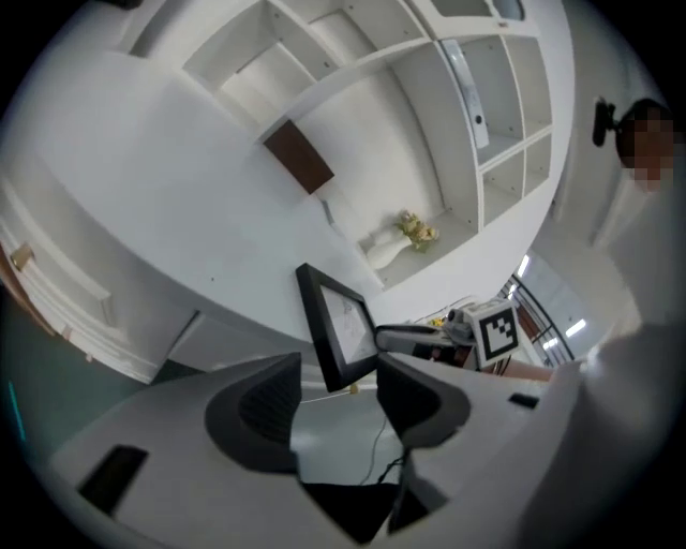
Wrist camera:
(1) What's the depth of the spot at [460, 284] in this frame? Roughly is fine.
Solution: Roughly 130 centimeters
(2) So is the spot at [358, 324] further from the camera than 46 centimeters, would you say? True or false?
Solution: False
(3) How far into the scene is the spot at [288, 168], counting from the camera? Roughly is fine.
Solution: Roughly 40 centimeters
